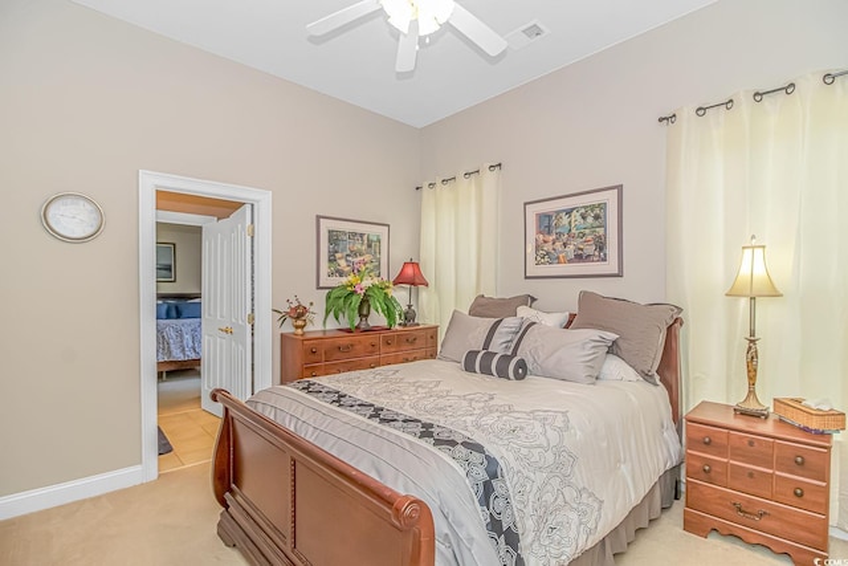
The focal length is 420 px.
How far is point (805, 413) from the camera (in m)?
2.016
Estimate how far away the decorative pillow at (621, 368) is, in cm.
256.1
